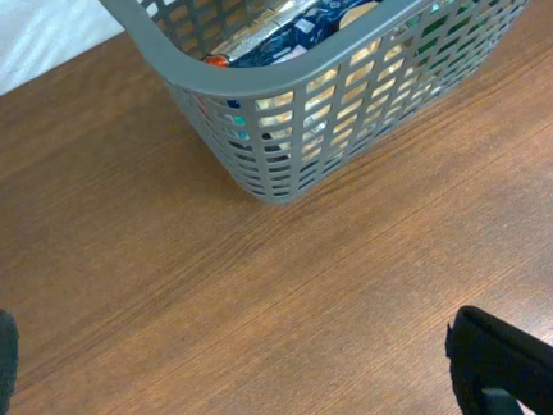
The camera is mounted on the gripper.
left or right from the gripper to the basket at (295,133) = right
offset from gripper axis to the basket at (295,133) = 0.04 m to the right, 0.03 m down
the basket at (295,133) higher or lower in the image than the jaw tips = higher
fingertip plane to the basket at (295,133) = 0.22 m
